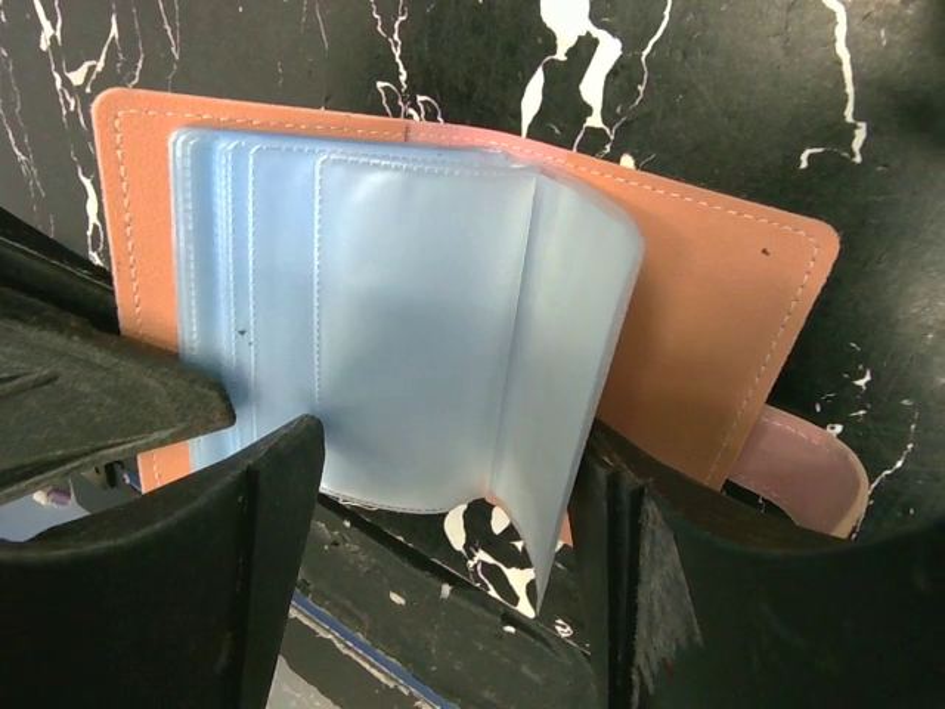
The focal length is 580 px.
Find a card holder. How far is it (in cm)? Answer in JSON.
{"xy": [405, 294], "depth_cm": 13.0}
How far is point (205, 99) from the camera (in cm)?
11.3
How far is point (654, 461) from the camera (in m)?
0.11
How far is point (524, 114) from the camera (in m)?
0.13
